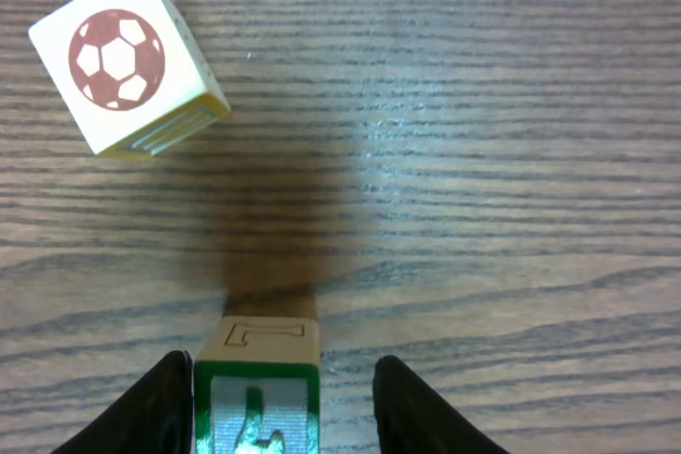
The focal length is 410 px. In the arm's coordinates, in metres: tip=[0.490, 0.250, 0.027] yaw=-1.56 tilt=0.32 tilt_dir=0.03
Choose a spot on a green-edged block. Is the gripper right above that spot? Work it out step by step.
Green-edged block: at (255, 396)
Going straight down, the gripper lands at: (291, 375)
Error right in the picture ≈ -0.008 m
Error up in the picture ≈ 0.000 m
Picture right, in the arm's axes = (cos(yaw), sin(yaw)) = (cos(-1.56), sin(-1.56)) = (0.011, -1.000)
Picture up, in the arm's axes = (-sin(yaw), cos(yaw)) = (1.000, 0.011)
Move = error right × picture right + error up × picture up = -0.008 × (0.011, -1.000) + 0.000 × (1.000, 0.011) = (0.000, 0.008) m
Target = tip + move = (0.490, 0.250) + (0.000, 0.008) = (0.490, 0.258) m
Length of the move = √(0.000² + 0.008²) = 0.008 m
Lined up (within 0.02 m)? 0.008 < 0.02, so yes
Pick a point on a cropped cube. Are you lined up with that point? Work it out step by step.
Cropped cube: at (121, 56)
Going straight down, the gripper lands at: (291, 375)
Error right in the picture ≈ -0.036 m
Error up in the picture ≈ 0.071 m
Picture right, in the arm's axes = (cos(yaw), sin(yaw)) = (cos(-1.56), sin(-1.56)) = (0.011, -1.000)
Picture up, in the arm's axes = (-sin(yaw), cos(yaw)) = (1.000, 0.011)
Move = error right × picture right + error up × picture up = -0.036 × (0.011, -1.000) + 0.071 × (1.000, 0.011) = (0.071, 0.037) m
Target = tip + move = (0.490, 0.250) + (0.071, 0.037) = (0.561, 0.287) m
Length of the move = √(0.071² + 0.037²) = 0.080 m
Lined up (within 0.02 m)? 0.080 ≥ 0.02, so no
